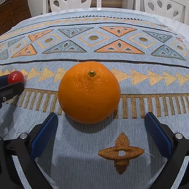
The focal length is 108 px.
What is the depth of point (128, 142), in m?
0.095
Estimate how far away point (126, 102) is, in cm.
12.1
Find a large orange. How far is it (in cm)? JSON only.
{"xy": [89, 92], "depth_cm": 7.6}
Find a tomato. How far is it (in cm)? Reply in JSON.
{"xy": [15, 77], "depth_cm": 11.7}
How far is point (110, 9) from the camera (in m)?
0.378
